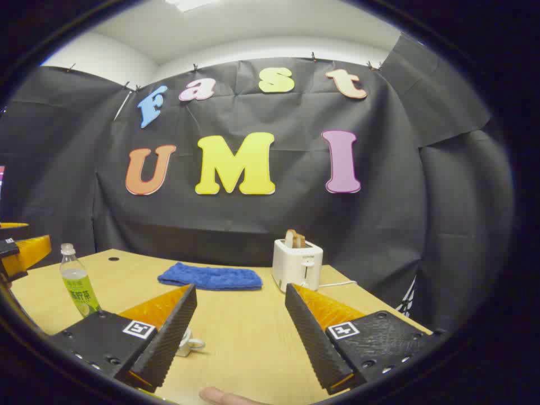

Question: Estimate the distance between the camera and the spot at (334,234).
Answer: I'd estimate 26.9 inches.

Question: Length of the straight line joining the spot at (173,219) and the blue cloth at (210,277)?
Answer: It comes to 13.5 inches.

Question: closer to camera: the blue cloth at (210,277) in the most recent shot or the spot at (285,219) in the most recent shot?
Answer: The blue cloth at (210,277) in the most recent shot is nearer.

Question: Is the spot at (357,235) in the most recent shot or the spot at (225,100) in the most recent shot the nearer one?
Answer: The spot at (357,235) in the most recent shot.

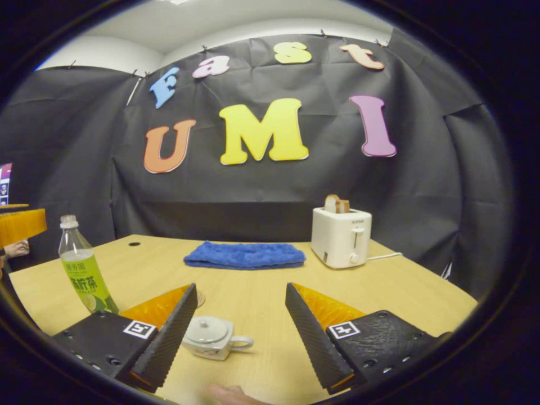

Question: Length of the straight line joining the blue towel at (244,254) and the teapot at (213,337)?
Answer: About 14.7 inches, straight-line.

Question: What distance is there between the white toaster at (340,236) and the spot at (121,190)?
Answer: Around 40.0 inches, point to point.

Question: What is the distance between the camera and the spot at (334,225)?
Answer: 16.3 inches.

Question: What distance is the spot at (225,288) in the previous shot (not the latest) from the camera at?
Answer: I'd estimate 18.9 inches.

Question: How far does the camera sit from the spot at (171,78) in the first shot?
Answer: Depth: 35.7 inches.

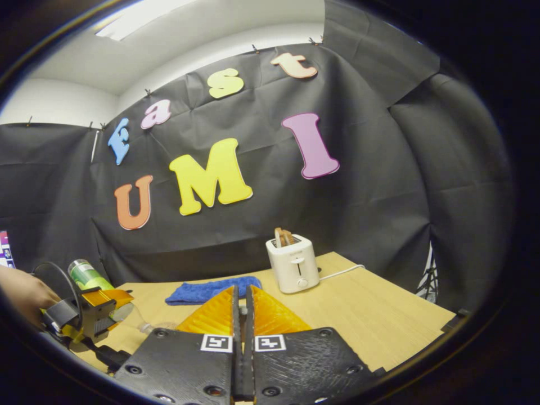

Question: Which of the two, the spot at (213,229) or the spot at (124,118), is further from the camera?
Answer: Farther: the spot at (124,118)

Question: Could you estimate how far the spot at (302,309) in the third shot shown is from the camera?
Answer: Somewhere near 14.1 inches.

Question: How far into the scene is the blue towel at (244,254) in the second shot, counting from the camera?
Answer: 19.6 inches, roughly.

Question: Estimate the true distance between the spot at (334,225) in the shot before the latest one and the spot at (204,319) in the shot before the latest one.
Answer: Somewhere around 13.9 inches.

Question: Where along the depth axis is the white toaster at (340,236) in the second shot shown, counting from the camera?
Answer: Around 15.8 inches.

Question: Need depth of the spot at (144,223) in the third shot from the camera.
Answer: Close to 27.8 inches.

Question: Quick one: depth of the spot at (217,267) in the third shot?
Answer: Somewhere near 26.7 inches.

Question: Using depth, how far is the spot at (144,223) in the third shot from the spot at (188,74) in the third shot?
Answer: Around 45.3 inches, point to point.

